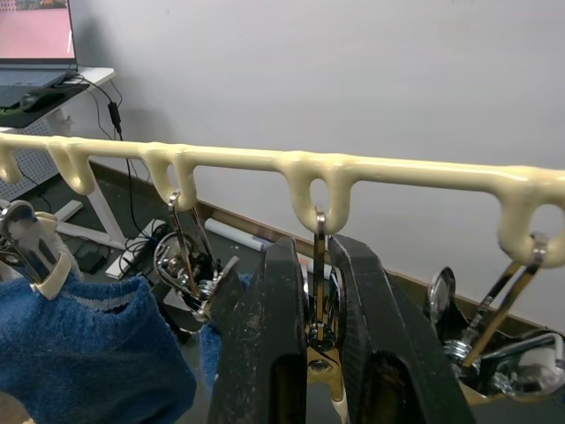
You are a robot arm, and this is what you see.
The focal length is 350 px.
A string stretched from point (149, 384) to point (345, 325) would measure 16.3 cm.
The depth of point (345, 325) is 7.7 cm.
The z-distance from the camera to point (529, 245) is 8.0 cm.
